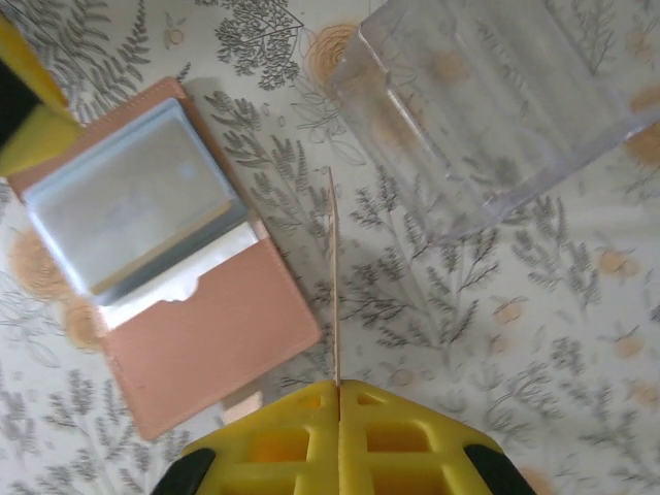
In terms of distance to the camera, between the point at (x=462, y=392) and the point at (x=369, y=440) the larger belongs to the point at (x=462, y=392).
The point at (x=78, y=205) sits eight inches from the camera.
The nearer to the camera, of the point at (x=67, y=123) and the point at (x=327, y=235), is the point at (x=67, y=123).
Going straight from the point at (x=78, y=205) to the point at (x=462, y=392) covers nine inches.
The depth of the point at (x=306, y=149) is eight inches.
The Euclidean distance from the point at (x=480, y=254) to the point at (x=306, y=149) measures four inches.
